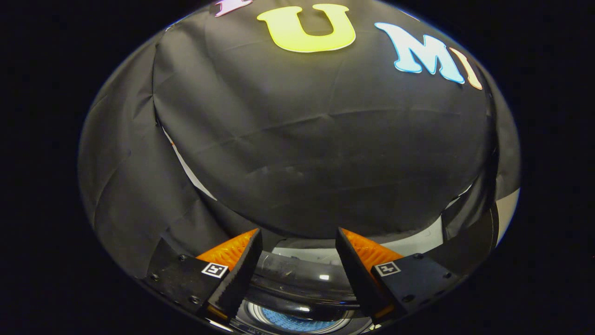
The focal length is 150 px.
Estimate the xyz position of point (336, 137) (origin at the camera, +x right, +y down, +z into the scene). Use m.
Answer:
(0.123, -0.148, 0.525)

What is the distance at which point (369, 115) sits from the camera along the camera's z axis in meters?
0.458

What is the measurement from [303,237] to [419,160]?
921 millimetres

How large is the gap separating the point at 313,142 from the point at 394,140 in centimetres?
32.0

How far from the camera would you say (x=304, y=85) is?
0.415m

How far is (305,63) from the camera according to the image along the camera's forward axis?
36.3 cm

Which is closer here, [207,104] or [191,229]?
[207,104]

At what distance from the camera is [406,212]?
0.742m

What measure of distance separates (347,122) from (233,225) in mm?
781

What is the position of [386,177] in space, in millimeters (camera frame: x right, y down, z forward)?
(377, 16, 605)

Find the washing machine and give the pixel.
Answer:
[302,288]

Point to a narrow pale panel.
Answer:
[507, 211]

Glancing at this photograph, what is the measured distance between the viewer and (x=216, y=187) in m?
0.627

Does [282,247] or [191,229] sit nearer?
[191,229]

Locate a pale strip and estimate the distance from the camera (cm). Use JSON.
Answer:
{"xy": [188, 170], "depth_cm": 52.2}

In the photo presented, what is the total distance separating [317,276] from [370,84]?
0.625 meters

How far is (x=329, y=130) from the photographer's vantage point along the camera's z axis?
1.676 feet

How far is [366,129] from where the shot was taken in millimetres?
492

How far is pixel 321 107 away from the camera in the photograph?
461mm

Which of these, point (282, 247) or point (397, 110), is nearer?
point (397, 110)
